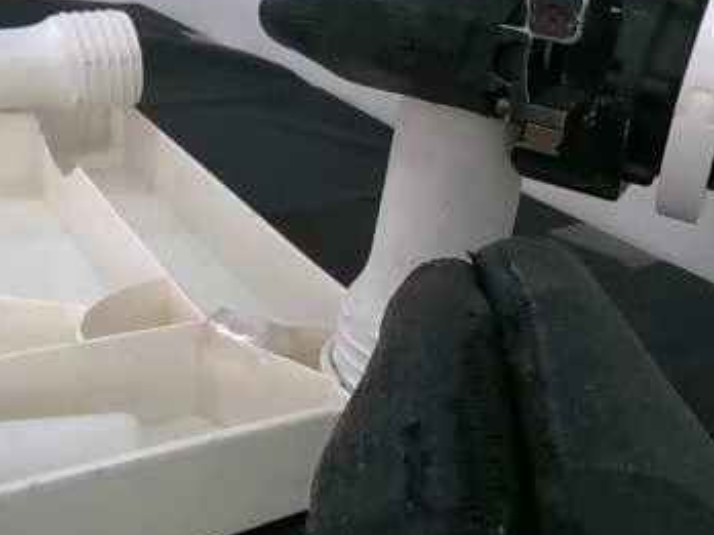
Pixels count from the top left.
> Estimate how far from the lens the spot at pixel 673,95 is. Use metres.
Close to 0.181 metres.
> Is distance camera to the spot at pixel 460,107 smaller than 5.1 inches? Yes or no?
No
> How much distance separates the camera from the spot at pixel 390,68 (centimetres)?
Approximately 20.3 centimetres.
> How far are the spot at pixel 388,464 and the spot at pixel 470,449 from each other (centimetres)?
About 0.6 centimetres.
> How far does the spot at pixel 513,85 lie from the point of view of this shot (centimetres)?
About 19.2 centimetres.
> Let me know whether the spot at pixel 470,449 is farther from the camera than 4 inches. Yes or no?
No
